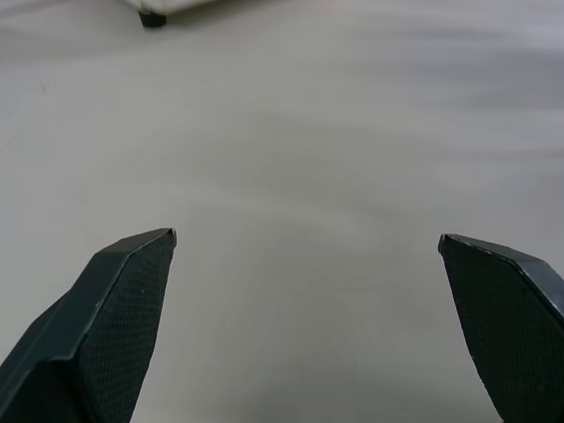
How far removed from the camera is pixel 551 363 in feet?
0.203

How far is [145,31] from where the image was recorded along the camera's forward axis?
0.967 ft

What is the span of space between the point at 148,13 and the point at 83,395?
30.2cm

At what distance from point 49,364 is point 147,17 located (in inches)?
11.82

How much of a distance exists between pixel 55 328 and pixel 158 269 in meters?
0.030

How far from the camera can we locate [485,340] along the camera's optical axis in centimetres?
7.8

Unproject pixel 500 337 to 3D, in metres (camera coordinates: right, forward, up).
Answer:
(0.041, 0.074, -0.024)

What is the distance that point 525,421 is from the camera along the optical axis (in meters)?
0.066

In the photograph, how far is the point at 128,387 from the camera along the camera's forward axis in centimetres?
6.9

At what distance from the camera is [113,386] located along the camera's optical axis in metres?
0.064

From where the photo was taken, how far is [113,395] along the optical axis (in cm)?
6.4

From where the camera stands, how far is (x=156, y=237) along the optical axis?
8.7cm

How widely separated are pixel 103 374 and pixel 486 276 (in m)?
0.074

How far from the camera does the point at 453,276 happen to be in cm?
9.4

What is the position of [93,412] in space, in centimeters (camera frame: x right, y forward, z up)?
(-2.9, 5.9, -3.1)

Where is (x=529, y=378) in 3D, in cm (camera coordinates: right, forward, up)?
(4.2, 6.6, -2.9)
